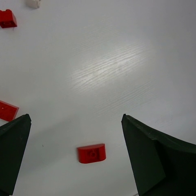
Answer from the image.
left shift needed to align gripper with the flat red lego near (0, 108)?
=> Yes.
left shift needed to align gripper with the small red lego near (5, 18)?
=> Yes.
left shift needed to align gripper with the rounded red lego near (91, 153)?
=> No.
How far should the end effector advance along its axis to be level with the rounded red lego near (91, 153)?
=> 4.8 cm.
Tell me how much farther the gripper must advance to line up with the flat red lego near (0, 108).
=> 10.9 cm.
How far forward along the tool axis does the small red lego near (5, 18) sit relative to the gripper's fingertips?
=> 23.3 cm.
